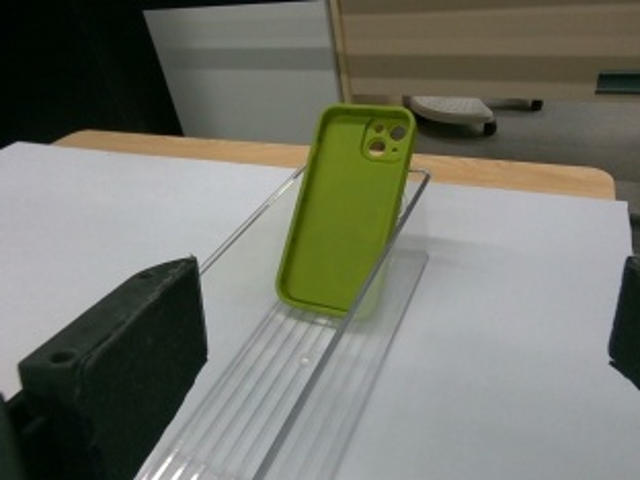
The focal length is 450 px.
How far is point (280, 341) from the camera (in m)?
0.295
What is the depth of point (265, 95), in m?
1.661
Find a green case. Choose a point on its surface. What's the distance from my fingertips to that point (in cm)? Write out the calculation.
Where the fingertips would meet: at (403, 271), depth ≈ 11.2 cm
Green case: at (343, 222), depth ≈ 31.6 cm
Ahead = object depth - fingertip depth = 31.6 - 11.2 = 20.4 cm
Right of the fingertips ≈ -2.6 cm
Down from the fingertips ≈ -2.3 cm
Distance = sqrt(ahead^2 + right^2 + down^2) = sqrt(20.4^2 + (-2.6)^2 + (-2.3)^2) = 20.7 cm
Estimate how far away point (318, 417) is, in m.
0.189
